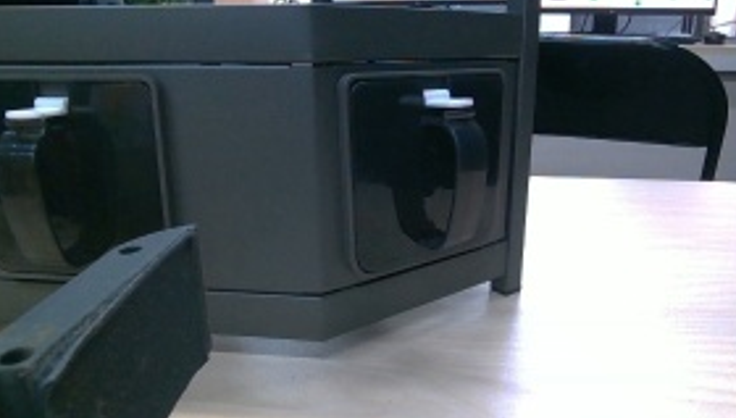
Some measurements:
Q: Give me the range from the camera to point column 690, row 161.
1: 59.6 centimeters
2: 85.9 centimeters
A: 2
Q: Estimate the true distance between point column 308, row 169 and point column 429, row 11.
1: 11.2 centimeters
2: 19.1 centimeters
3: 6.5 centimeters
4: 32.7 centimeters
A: 3
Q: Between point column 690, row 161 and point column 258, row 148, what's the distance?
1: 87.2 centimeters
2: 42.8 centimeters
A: 1
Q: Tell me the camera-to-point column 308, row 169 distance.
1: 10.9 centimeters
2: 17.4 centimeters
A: 2
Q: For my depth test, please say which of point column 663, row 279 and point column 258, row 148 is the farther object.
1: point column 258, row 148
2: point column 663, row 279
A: 2
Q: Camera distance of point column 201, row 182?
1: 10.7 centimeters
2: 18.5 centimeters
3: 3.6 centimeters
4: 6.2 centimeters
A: 2
